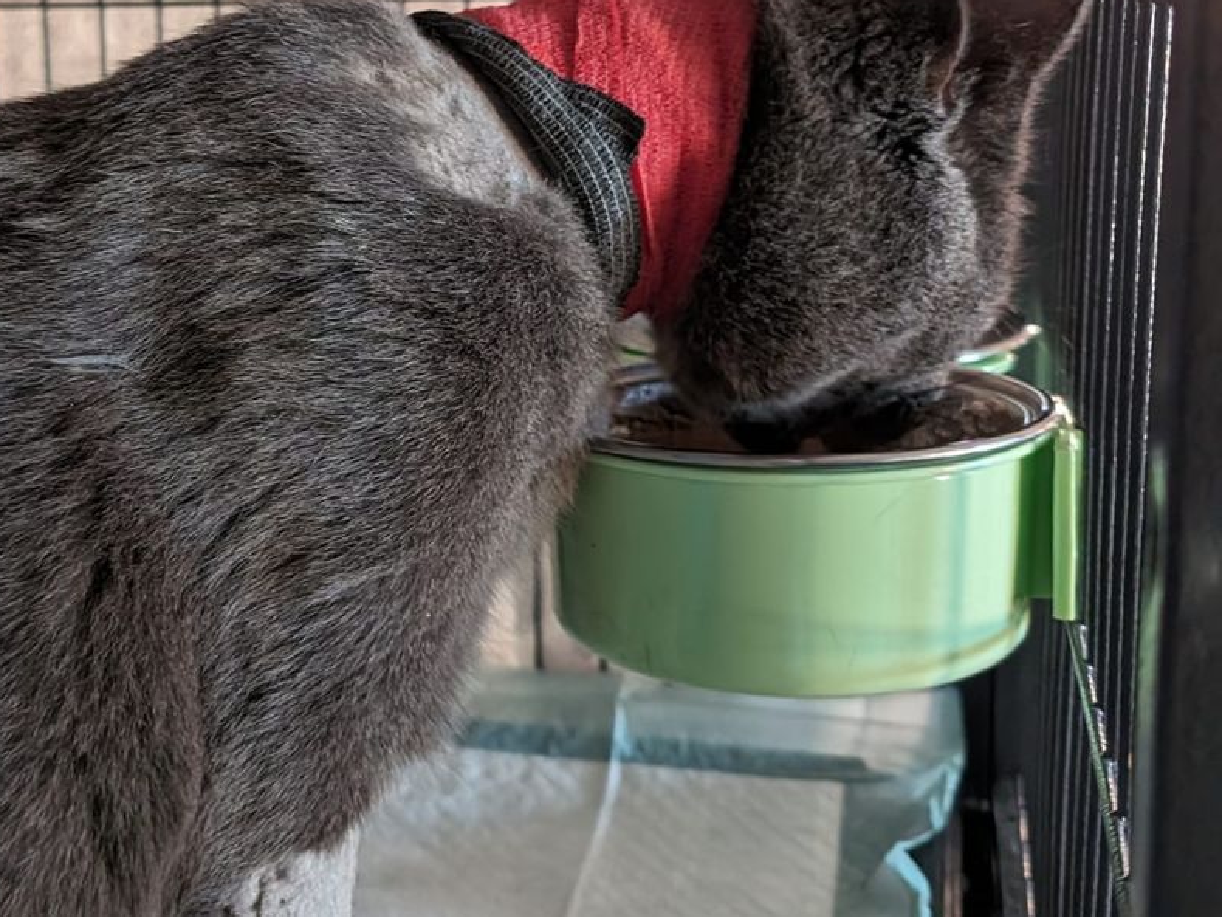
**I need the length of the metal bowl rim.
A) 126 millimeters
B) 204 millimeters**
A) 126 millimeters

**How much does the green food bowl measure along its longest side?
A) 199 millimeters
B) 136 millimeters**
B) 136 millimeters

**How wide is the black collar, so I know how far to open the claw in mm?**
25 millimeters

